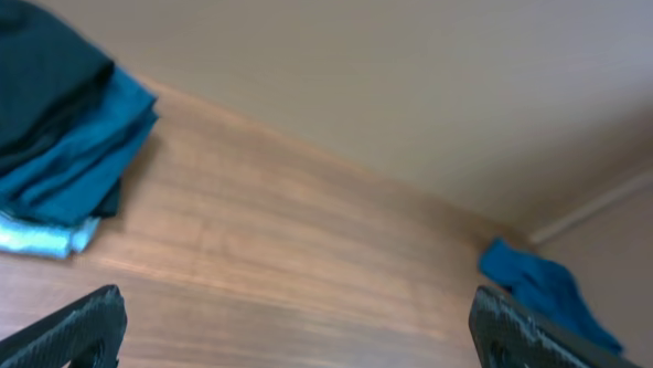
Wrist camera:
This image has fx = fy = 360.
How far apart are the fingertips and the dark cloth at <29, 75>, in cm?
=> approx 39.8 cm
